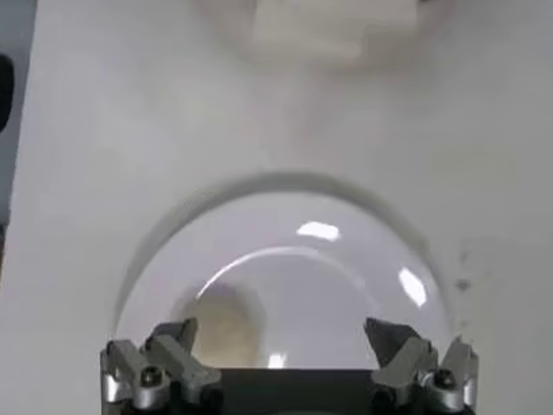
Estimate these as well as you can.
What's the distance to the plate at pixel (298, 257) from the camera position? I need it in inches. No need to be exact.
Somewhere near 16 inches.
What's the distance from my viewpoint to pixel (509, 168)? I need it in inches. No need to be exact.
Around 18 inches.
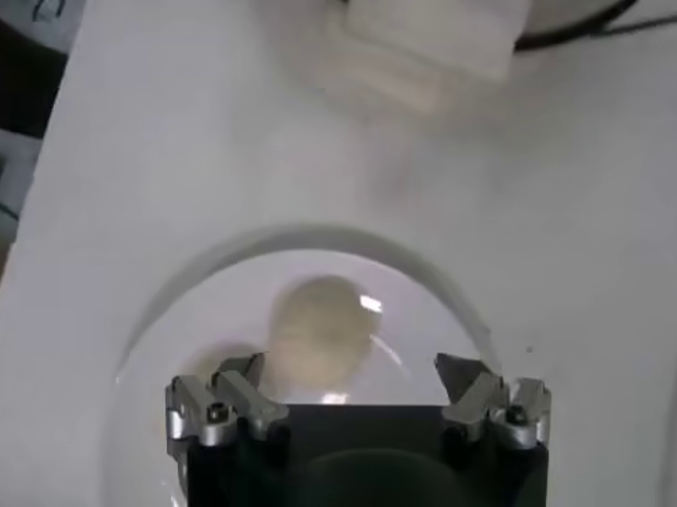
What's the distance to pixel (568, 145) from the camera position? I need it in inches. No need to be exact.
Somewhere near 16 inches.
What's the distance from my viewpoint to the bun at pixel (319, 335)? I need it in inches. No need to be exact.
Around 14 inches.
